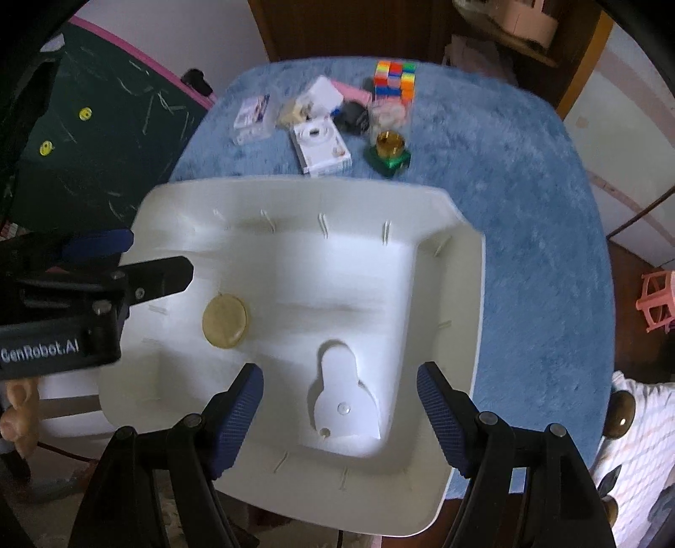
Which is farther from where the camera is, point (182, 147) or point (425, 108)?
point (182, 147)

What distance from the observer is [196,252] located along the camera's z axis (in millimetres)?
273

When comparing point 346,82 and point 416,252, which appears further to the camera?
point 346,82

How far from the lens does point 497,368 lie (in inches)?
7.83

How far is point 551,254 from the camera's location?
22.3 cm

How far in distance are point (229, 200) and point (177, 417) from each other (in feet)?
0.755

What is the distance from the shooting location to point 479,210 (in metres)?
0.248

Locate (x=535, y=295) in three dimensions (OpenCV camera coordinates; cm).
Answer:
(20.6, 1.8, 21.3)

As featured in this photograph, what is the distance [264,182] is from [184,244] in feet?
0.512

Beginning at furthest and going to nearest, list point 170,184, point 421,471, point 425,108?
point 425,108
point 170,184
point 421,471

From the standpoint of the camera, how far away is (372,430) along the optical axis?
0.182 meters

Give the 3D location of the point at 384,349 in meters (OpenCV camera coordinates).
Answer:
(0.041, 0.065, 0.218)

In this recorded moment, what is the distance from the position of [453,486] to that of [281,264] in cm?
28.0

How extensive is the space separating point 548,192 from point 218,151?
458 millimetres

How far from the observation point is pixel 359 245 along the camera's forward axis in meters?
0.249

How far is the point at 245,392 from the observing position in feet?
0.275

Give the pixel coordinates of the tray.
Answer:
[447, 304]

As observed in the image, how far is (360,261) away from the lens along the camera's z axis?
245 millimetres
